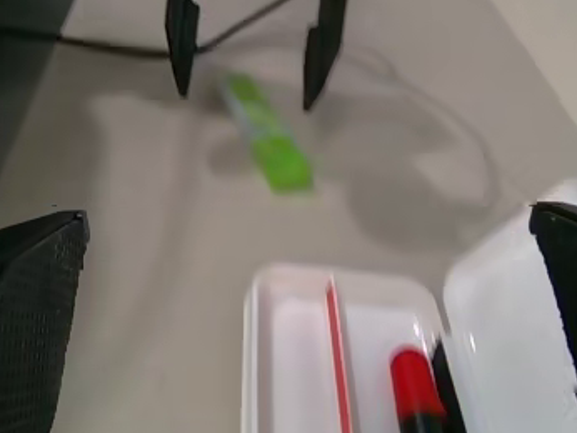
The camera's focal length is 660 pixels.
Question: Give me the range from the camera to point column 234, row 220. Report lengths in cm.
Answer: 35 cm

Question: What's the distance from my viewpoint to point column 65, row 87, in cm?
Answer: 41 cm

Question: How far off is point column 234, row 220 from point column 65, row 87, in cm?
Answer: 15 cm

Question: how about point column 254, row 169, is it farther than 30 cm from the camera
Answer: Yes

